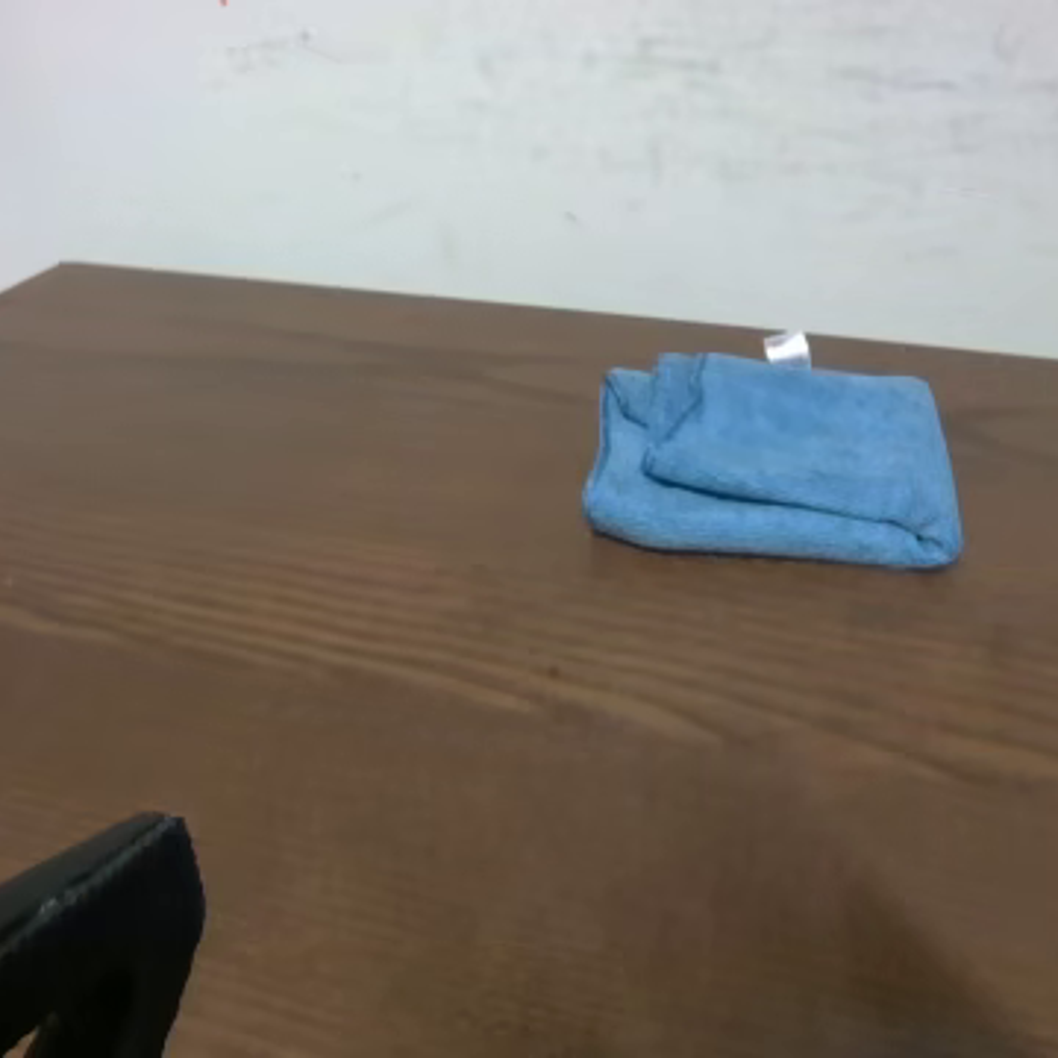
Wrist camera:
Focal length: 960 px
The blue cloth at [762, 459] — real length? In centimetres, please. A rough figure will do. approx. 15 centimetres
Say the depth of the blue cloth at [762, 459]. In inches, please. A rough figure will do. approx. 16 inches
